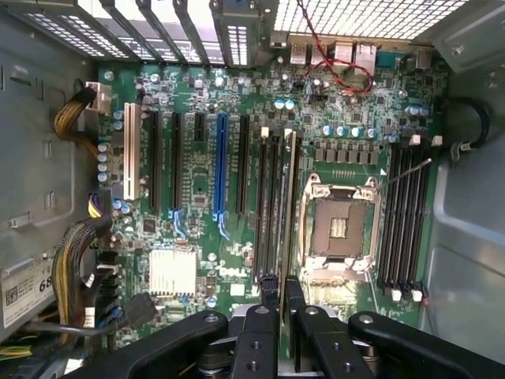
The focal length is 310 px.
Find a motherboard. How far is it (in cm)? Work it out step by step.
Location: (242, 177)
Edges: (111, 204), (433, 191)
Size in pixels = sqrt((433 - 111)^2 + (204 - 191)^2) = 322 px
Actual size: about 30.5 cm
Distance from the camera = focal length * actual size / size in pixels = 310 * 30.5 / 322 = 29.4 cm
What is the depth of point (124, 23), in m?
0.20
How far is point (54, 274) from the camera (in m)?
0.21
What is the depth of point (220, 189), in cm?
28.5
